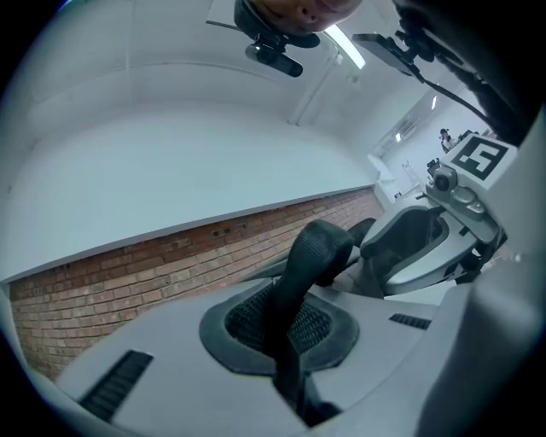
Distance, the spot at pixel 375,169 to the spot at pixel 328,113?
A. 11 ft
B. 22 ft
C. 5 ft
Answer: C.
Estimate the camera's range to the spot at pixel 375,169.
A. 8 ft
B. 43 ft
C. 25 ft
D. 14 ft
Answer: A.
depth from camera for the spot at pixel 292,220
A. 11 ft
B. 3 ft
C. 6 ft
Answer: B.
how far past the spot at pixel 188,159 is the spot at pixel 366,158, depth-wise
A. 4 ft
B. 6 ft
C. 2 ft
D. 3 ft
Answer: B.
